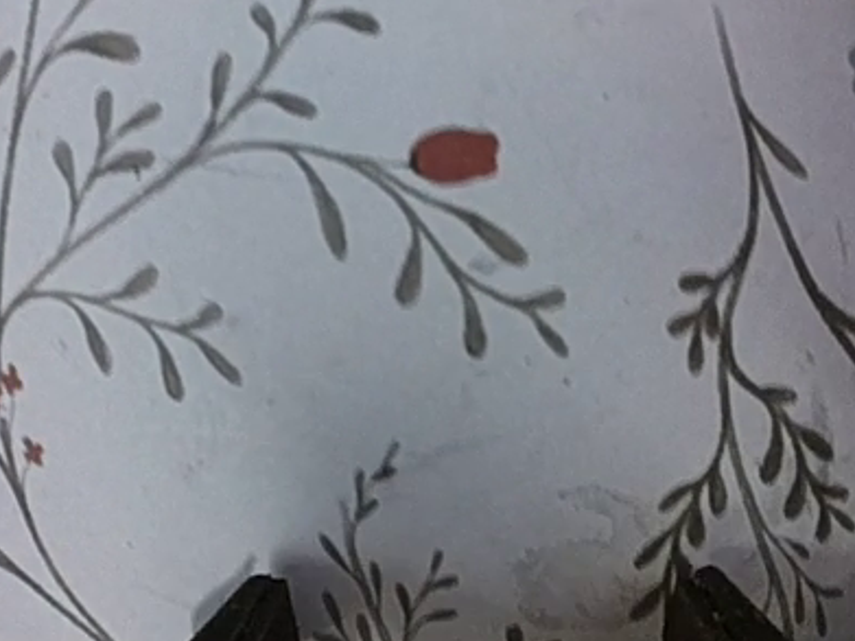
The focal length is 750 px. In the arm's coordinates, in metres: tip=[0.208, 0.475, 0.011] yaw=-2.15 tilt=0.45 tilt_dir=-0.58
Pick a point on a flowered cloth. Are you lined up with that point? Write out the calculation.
Flowered cloth: at (429, 211)
Spot straight below the gripper: (483, 604)
Error right in the image ≈ -0.006 m
Error up in the image ≈ 0.055 m
Image right, in the arm's axes = (cos(yaw), sin(yaw)) = (cos(-2.15), sin(-2.15)) = (-0.547, -0.837)
Image up, in the arm's axes = (-sin(yaw), cos(yaw)) = (0.837, -0.547)
Move = error right × image right + error up × image up = -0.006 × (-0.547, -0.837) + 0.055 × (0.837, -0.547) = (0.049, -0.025) m
Goal = tip + move = (0.208, 0.475) + (0.049, -0.025) = (0.257, 0.450) m
Length of the move = √(0.049² + (-0.025)²) = 0.055 m
Lined up (within 0.02 m)? 0.055 ≥ 0.02, so no
